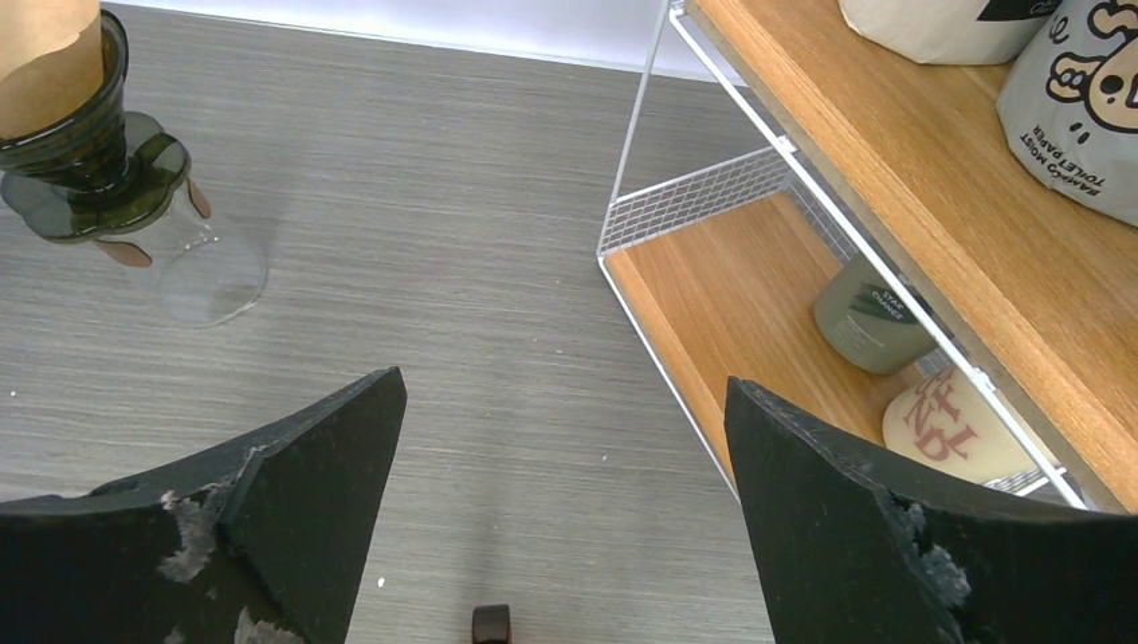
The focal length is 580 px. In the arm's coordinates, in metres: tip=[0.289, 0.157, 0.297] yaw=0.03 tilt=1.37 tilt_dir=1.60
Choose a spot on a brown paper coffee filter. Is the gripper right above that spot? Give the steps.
Brown paper coffee filter: pixel (48, 27)
Going straight down, the gripper lands at: (552, 542)
Error right in the image ≈ -0.228 m
Error up in the image ≈ 0.179 m
Image right, in the arm's axes = (cos(yaw), sin(yaw)) = (cos(0.03), sin(0.03)) = (1.000, 0.030)
Image up, in the arm's axes = (-sin(yaw), cos(yaw)) = (-0.030, 1.000)
Move = error right × image right + error up × image up = -0.228 × (1.000, 0.030) + 0.179 × (-0.030, 1.000) = (-0.233, 0.172) m
New position = tip + move = (0.289, 0.157) + (-0.233, 0.172) = (0.056, 0.329) m
Distance to move = √((-0.233)² + 0.172²) = 0.290 m
Lined up (within 0.02 m)? 0.290 ≥ 0.02, so no
